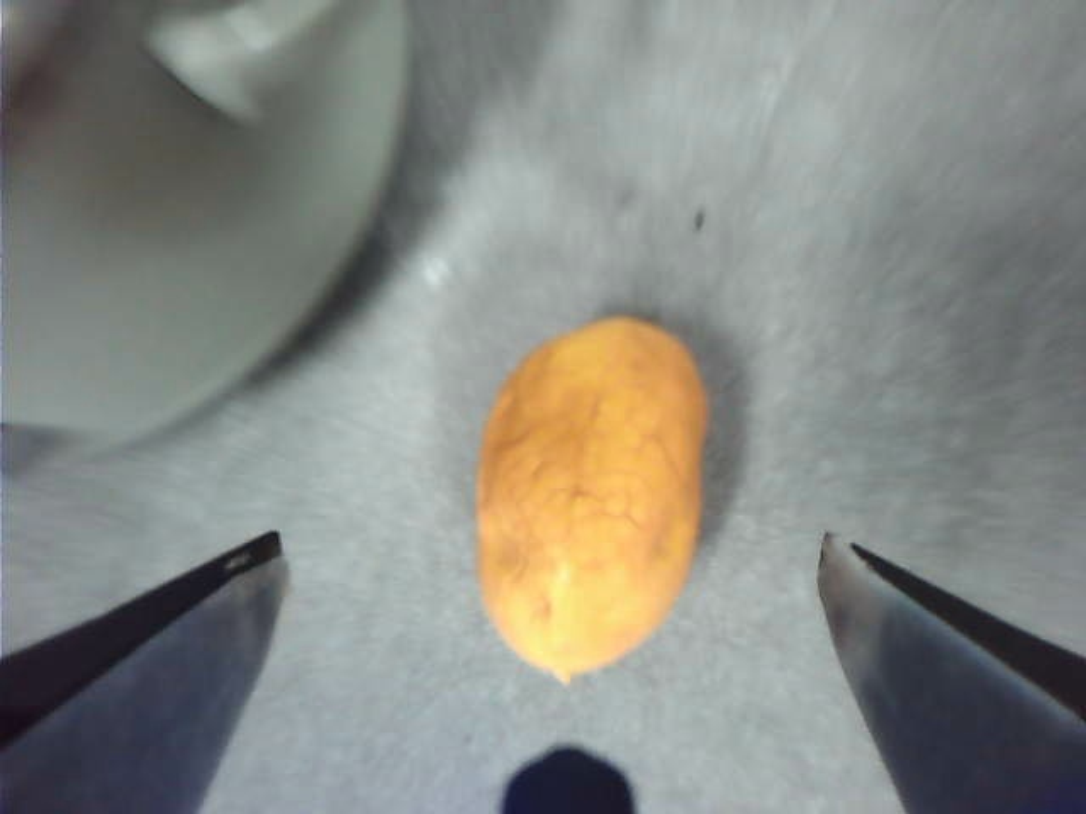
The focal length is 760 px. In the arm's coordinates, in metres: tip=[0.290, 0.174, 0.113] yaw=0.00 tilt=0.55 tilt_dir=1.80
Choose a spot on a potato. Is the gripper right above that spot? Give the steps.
Potato: pixel (589, 489)
Where the gripper would land: (581, 548)
Error right in the picture ≈ 0.002 m
Error up in the picture ≈ 0.014 m
Picture right, in the arm's axes = (cos(yaw), sin(yaw)) = (cos(0.00), sin(0.00)) = (1.000, 0.000)
Picture up, in the arm's axes = (-sin(yaw), cos(yaw)) = (0.000, 1.000)
Move = error right · picture right + error up · picture up = 0.002 · (1.000, 0.000) + 0.014 · (0.000, 1.000) = (0.002, 0.014) m
New position = tip + move = (0.290, 0.174) + (0.002, 0.014) = (0.292, 0.188) m
Distance to move = √(0.002² + 0.014²) = 0.014 m
Lined up (within 0.02 m)? 0.014 < 0.02, so yes
